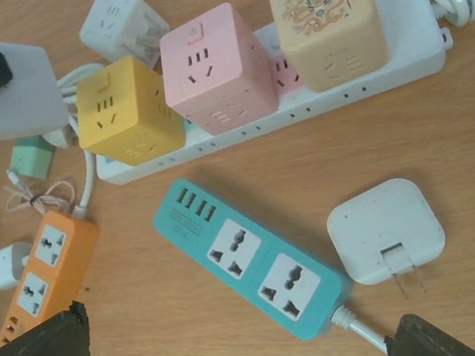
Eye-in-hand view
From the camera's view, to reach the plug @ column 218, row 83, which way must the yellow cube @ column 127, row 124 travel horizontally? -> right
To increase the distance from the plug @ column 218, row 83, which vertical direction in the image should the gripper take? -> down
